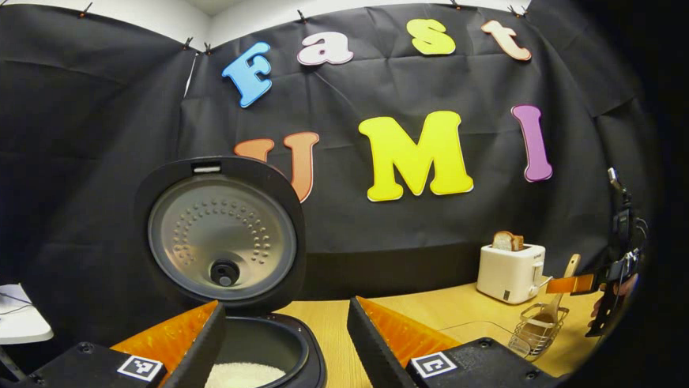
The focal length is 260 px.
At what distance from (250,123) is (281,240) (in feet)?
2.479

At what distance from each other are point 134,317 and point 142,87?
103.3cm

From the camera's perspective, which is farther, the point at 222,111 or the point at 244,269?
the point at 222,111

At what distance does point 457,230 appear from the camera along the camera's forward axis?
693 millimetres

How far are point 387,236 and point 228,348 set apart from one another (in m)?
0.560

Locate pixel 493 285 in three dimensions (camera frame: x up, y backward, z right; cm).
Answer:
(-26.5, -54.7, 41.5)

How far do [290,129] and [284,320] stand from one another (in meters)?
0.736

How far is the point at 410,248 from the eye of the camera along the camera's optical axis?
2.337ft

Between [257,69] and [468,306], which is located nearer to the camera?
[468,306]

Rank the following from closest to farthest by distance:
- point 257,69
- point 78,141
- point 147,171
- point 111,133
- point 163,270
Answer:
point 163,270, point 78,141, point 111,133, point 147,171, point 257,69

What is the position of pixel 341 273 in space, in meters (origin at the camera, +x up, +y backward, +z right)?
(-0.271, -0.732, -0.001)

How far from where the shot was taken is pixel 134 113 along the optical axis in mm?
657

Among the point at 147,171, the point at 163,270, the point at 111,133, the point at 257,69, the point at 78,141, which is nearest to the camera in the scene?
the point at 163,270

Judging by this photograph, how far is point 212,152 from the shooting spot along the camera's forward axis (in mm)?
866

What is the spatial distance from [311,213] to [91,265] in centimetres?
78.2

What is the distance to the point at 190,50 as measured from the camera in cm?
90.0

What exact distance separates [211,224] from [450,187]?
0.649 m

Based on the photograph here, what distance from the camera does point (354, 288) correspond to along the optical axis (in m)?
0.727

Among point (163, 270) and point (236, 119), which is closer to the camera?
point (163, 270)

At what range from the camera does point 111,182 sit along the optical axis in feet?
1.876

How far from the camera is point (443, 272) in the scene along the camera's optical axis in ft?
2.294

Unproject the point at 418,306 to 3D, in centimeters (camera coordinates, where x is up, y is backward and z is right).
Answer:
(-33.6, -60.1, 21.6)

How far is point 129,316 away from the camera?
541 mm
